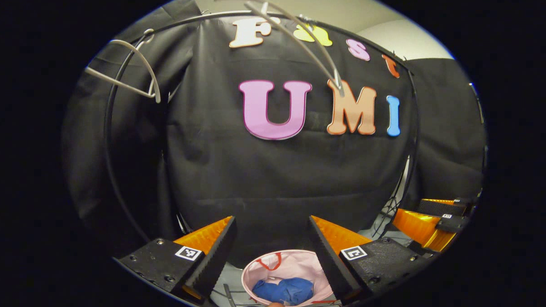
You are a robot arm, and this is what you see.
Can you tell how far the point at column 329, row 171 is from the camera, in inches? about 25.4 inches
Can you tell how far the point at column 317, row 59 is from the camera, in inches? about 20.9 inches
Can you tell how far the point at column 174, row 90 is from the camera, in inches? about 18.1 inches
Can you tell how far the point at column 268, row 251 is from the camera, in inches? about 26.8 inches
